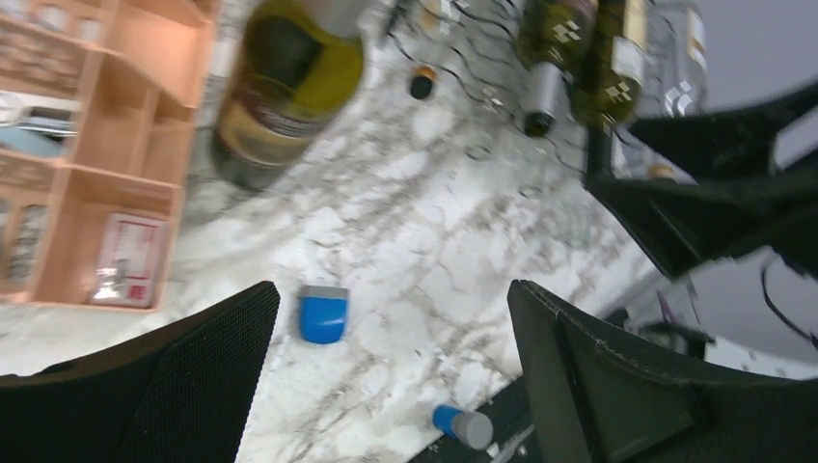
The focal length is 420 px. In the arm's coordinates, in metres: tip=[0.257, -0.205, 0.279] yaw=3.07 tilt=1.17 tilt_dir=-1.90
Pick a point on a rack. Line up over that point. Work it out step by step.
Rack: at (112, 55)
Where the gripper would land: (249, 315)
Offset right in the image ≈ -0.116 m
Offset up in the image ≈ 0.162 m
Image right, in the arm's axes = (cos(yaw), sin(yaw)) = (cos(3.07), sin(3.07)) = (-0.997, 0.072)
Image up, in the arm's axes = (-sin(yaw), cos(yaw)) = (-0.072, -0.997)
Move = offset right · image right + offset up · image up = -0.116 · (-0.997, 0.072) + 0.162 · (-0.072, -0.997) = (0.104, -0.170) m
New position = tip + move = (0.257, -0.205) + (0.104, -0.170) = (0.361, -0.375) m
Length of the move = √(0.104² + (-0.170)²) = 0.199 m
Lined up already (within 0.02 m)? 0.199 ≥ 0.02, so no
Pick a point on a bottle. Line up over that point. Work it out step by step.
Bottle: at (296, 72)
Where the gripper would land: (249, 315)
Offset right in the image ≈ -0.024 m, ignoring height (the point only appears right of the landing spot because of the viewpoint)
Offset up in the image ≈ 0.119 m
Image right, in the arm's axes = (cos(yaw), sin(yaw)) = (cos(3.07), sin(3.07)) = (-0.997, 0.072)
Image up, in the arm's axes = (-sin(yaw), cos(yaw)) = (-0.072, -0.997)
Move = offset right · image right + offset up · image up = -0.024 · (-0.997, 0.072) + 0.119 · (-0.072, -0.997) = (0.015, -0.120) m
New position = tip + move = (0.257, -0.205) + (0.015, -0.120) = (0.272, -0.325) m
Length of the move = √(0.015² + (-0.120)²) = 0.121 m
Lined up already (within 0.02 m)? 0.121 ≥ 0.02, so no
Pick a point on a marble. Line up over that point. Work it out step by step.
Marble: at (395, 221)
Where the gripper would land: (249, 315)
Offset right in the image ≈ 0.146 m
Offset up in the image ≈ 0.106 m
Image right, in the arm's axes = (cos(yaw), sin(yaw)) = (cos(3.07), sin(3.07)) = (-0.997, 0.072)
Image up, in the arm's axes = (-sin(yaw), cos(yaw)) = (-0.072, -0.997)
Move = offset right · image right + offset up · image up = 0.146 · (-0.997, 0.072) + 0.106 · (-0.072, -0.997) = (-0.153, -0.095) m
New position = tip + move = (0.257, -0.205) + (-0.153, -0.095) = (0.104, -0.300) m
Length of the move = √((-0.153)² + (-0.095)²) = 0.180 m
Lined up already (within 0.02 m)? 0.180 ≥ 0.02, so no
